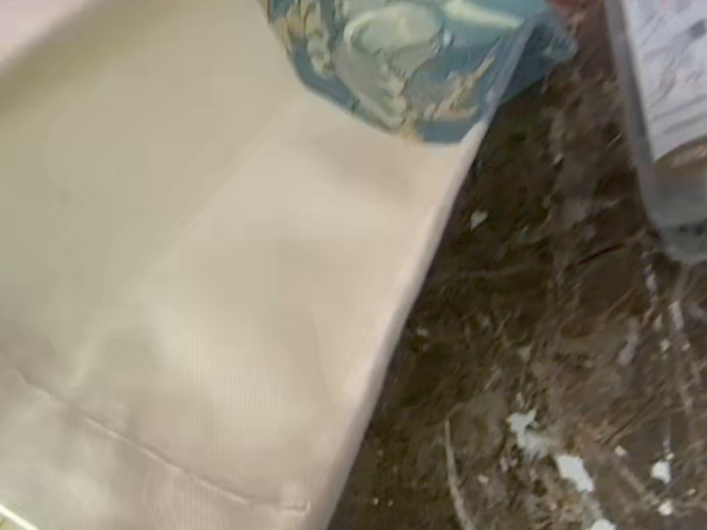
Looking at the point at x=173, y=408 and the point at x=145, y=218, the one further back is the point at x=145, y=218.
The point at x=416, y=448 appears at a camera distance of 0.294 meters.
In the real scene, the point at x=551, y=49 and the point at x=145, y=218 are separated by 0.173 meters, point to point.
From the viewpoint of this photo, the point at x=551, y=49 is 0.271 meters away.
Looking through the camera, the point at x=597, y=42 is about 0.268 meters away.
